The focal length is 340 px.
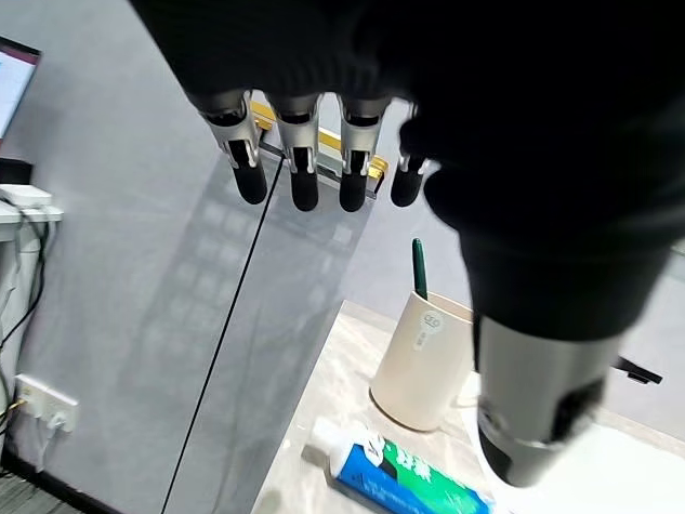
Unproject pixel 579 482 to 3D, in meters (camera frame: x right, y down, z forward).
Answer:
(0.256, 0.244, 0.348)

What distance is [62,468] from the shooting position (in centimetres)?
74.9

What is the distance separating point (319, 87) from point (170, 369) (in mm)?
766

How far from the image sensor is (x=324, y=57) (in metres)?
0.070

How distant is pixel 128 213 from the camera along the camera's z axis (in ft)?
2.244

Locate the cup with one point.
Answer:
(427,370)

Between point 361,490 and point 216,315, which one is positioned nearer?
point 361,490

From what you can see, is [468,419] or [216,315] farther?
[216,315]

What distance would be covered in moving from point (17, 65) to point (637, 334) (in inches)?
45.77

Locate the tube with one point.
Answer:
(411, 477)

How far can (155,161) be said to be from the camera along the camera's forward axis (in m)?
0.669

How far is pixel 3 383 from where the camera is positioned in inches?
27.34

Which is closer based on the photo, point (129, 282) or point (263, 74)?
point (263, 74)

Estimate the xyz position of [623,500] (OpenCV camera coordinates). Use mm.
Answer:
(301, 261, 339)

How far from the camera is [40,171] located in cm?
69.7

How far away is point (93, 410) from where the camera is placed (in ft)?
2.392

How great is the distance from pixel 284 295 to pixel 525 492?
1.586 feet

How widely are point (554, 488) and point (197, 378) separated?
0.635 metres

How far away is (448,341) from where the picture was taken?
0.312 meters
